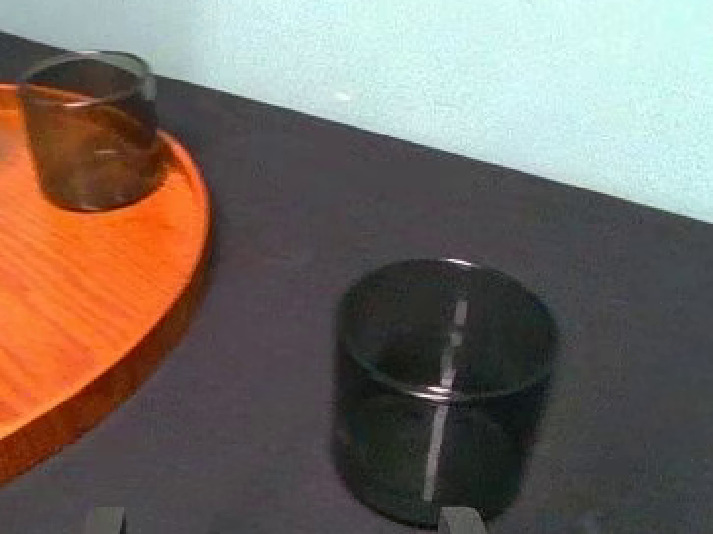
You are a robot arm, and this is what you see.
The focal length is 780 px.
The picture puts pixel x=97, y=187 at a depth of 37.1 centimetres.
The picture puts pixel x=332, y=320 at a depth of 33.0 centimetres.
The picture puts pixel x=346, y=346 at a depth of 22.9 centimetres.
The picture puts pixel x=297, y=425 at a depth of 27.9 centimetres.
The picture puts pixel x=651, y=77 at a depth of 40.7 centimetres.
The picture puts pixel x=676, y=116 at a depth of 40.9 centimetres.
